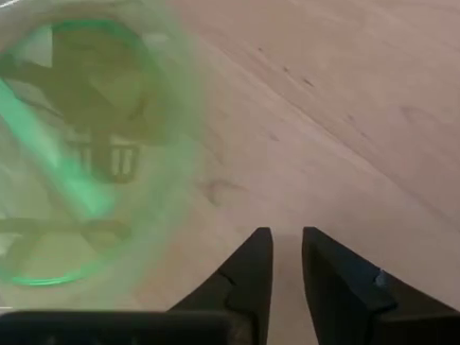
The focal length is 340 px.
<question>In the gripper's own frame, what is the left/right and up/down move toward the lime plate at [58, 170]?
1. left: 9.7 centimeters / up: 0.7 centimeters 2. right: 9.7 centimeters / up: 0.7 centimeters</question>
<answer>1. left: 9.7 centimeters / up: 0.7 centimeters</answer>
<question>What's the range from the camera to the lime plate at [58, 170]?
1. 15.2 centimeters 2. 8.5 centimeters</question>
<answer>1. 15.2 centimeters</answer>
